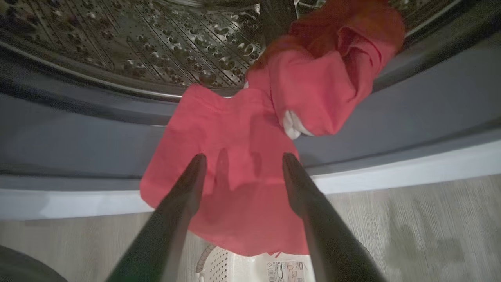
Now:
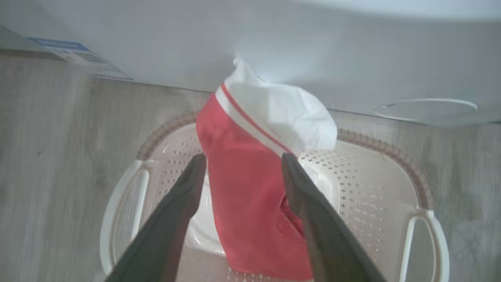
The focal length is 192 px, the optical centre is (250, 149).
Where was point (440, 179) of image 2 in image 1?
[418, 205]
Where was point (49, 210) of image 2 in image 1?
out of view
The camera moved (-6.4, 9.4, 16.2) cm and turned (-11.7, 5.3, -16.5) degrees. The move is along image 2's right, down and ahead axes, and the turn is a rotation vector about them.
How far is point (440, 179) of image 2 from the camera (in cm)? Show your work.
Same point in image 1: (418, 205)
Lens distortion: too large to triangulate
Depth ≈ 40.6 cm
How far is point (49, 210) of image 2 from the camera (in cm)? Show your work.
Same point in image 1: out of view, so can't triangulate
Depth ≈ 31.4 cm
